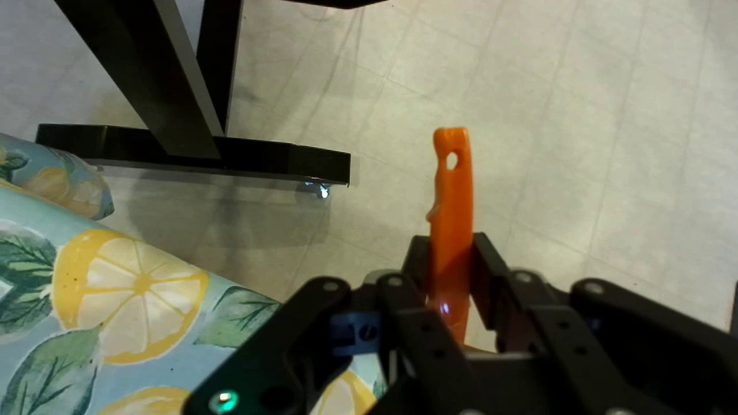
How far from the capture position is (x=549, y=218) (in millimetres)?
1134

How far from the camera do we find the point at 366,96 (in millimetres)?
1148

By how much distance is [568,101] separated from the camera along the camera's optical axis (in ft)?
4.12

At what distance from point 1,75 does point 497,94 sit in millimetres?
1234

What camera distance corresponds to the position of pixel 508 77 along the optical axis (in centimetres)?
124.2

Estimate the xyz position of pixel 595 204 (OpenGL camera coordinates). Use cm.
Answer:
(62.0, 1.7, -117.3)

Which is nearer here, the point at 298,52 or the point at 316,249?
the point at 316,249

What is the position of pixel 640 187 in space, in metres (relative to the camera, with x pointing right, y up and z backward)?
(0.772, 0.068, -1.216)

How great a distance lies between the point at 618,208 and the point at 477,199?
0.42m

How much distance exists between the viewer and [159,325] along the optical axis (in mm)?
216

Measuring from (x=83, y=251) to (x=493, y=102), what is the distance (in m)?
1.16

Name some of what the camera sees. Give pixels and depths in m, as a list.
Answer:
- light-blue lemon-printed tablecloth (138, 289): 0.218 m
- slim orange handle (452, 212): 0.157 m
- pale tiled floor (576, 144): 1.218 m

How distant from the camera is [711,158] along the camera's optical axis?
50.93 inches

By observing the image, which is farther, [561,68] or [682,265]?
[561,68]

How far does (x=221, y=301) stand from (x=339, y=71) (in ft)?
3.37

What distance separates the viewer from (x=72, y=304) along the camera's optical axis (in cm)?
21.1

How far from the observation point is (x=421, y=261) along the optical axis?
5.66 inches

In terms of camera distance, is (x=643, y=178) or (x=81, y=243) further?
(x=643, y=178)
